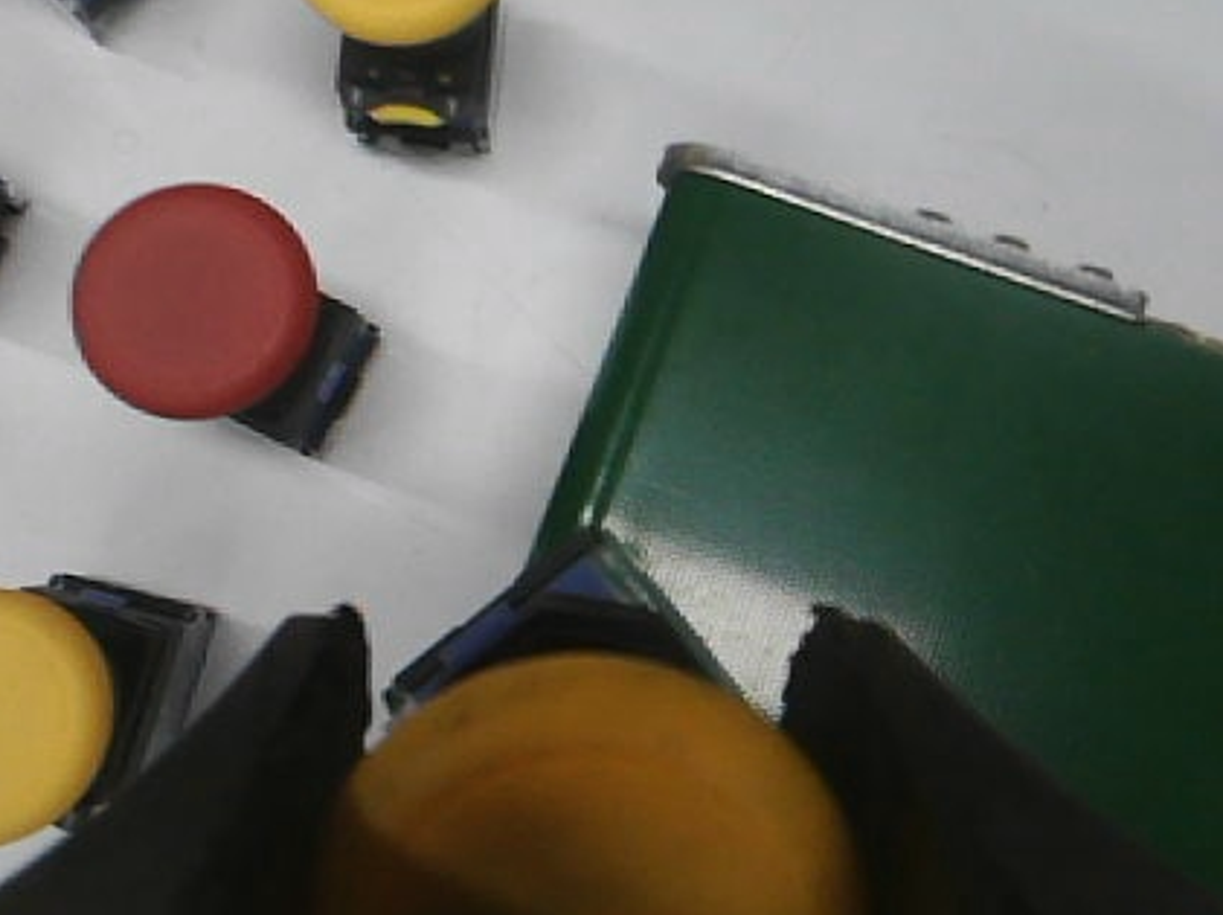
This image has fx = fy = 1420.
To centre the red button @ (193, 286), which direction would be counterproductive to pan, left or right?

right

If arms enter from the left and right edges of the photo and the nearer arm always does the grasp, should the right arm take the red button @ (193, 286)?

no

